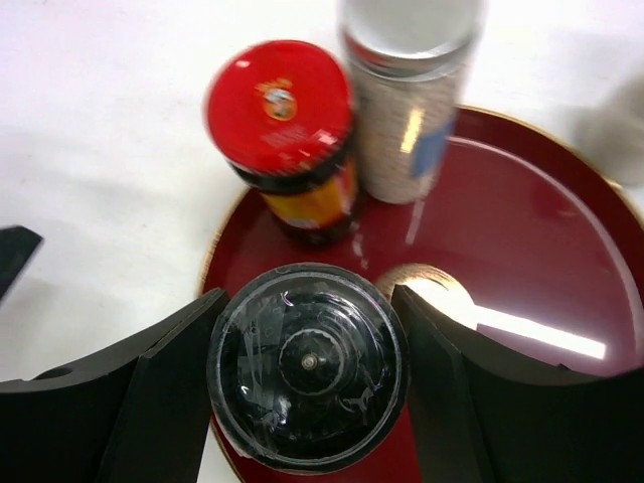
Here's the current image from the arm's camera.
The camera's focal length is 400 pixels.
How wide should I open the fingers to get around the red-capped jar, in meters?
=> About 0.057 m.
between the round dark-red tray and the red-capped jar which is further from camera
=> The round dark-red tray.
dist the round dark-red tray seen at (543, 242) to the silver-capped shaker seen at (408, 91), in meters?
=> About 0.169 m.
